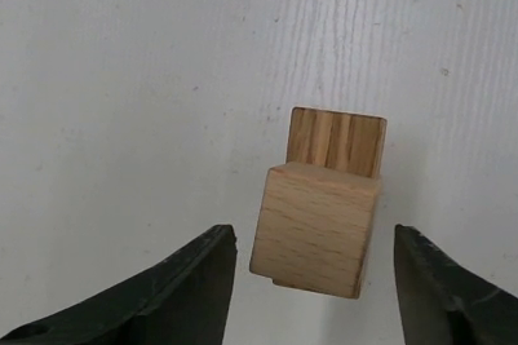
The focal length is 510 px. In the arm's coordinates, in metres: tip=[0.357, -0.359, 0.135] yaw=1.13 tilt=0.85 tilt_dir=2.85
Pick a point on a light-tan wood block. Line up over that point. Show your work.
Light-tan wood block: pixel (317, 207)
Where the gripper would land: (310, 236)
Error right in the picture ≈ 0.006 m
Error up in the picture ≈ 0.011 m
Picture right, in the arm's axes = (cos(yaw), sin(yaw)) = (cos(1.13), sin(1.13)) = (0.427, 0.904)
Picture up, in the arm's axes = (-sin(yaw), cos(yaw)) = (-0.904, 0.427)
Move = error right × picture right + error up × picture up = 0.006 × (0.427, 0.904) + 0.011 × (-0.904, 0.427) = (-0.007, 0.010) m
New position = tip + move = (0.357, -0.359) + (-0.007, 0.010) = (0.350, -0.349) m
Length of the move = √((-0.007)² + 0.010²) = 0.012 m
Lined up before the move (within 0.02 m)? 0.012 < 0.02, so yes
